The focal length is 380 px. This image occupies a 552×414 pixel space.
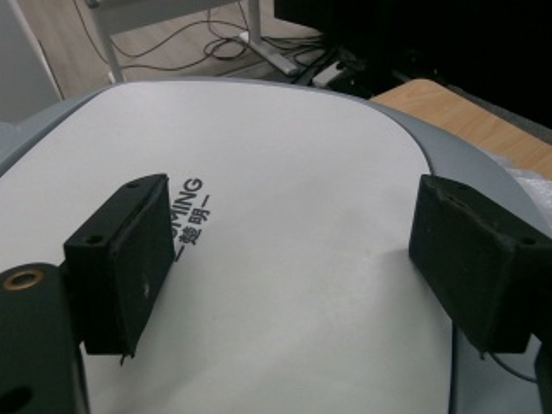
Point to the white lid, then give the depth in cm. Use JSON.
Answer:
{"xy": [283, 214], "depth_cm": 11.5}

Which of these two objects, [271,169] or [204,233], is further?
[271,169]

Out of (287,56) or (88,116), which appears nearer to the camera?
(88,116)

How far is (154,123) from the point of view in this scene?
0.491ft

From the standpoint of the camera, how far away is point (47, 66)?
169.2cm

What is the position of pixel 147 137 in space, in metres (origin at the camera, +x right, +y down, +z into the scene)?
(-0.049, -0.027, 0.141)

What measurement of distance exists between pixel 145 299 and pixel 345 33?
1.848 metres

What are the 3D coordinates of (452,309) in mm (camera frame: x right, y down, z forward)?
(37, 22, 79)

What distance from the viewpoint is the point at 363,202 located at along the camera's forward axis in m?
0.105

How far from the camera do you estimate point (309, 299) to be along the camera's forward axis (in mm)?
101

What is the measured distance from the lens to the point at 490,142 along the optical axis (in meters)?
0.517

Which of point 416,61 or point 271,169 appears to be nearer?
point 271,169

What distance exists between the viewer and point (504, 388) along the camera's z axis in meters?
0.074

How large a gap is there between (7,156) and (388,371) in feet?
0.480

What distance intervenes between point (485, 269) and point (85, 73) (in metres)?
2.139

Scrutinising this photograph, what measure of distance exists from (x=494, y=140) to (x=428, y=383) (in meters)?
0.526

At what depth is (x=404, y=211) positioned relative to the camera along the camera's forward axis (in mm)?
102

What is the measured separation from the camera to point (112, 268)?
0.209 ft
